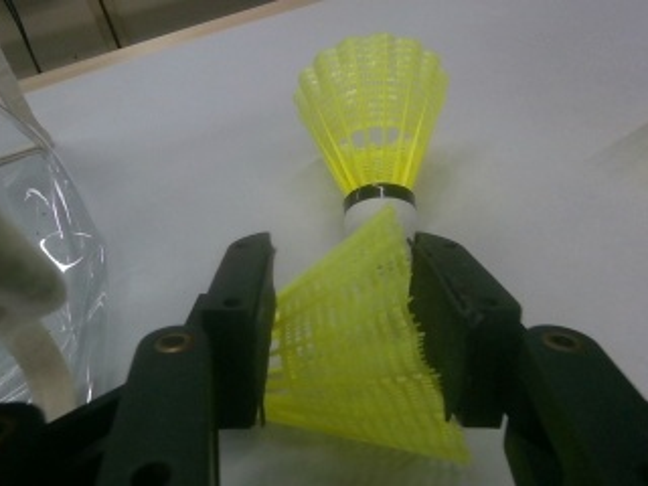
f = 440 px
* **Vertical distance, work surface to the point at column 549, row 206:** 0 cm
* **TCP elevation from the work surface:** 4 cm
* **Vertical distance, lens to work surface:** 13 cm
